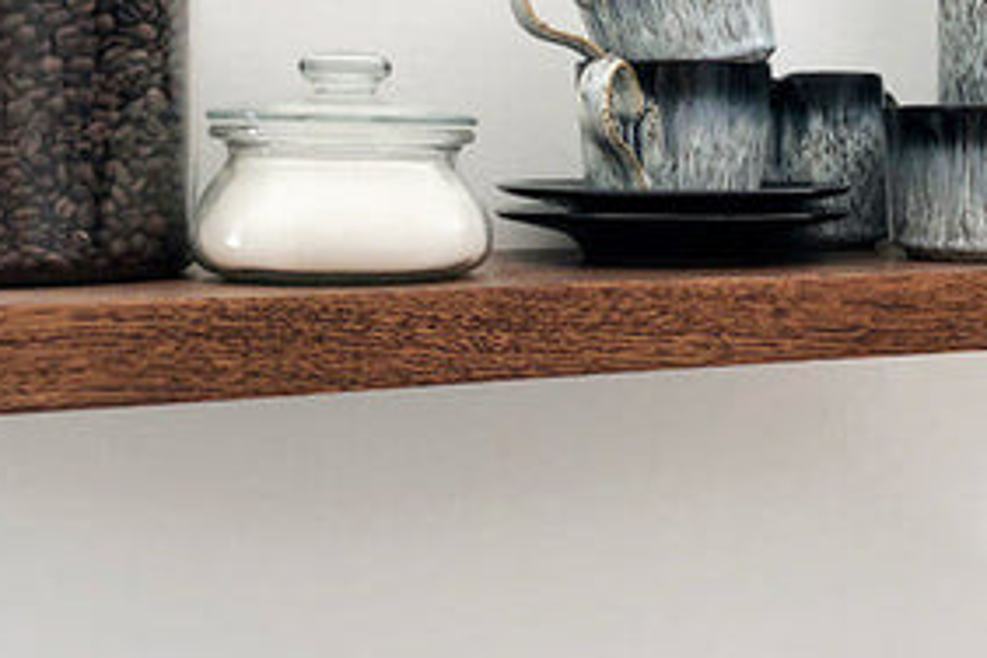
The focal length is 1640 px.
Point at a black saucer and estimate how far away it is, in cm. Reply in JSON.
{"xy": [677, 197], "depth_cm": 82.5}
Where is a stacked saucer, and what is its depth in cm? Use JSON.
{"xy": [680, 222], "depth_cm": 82.7}
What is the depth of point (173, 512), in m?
0.937
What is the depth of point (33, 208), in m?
0.713
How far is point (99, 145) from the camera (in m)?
0.734
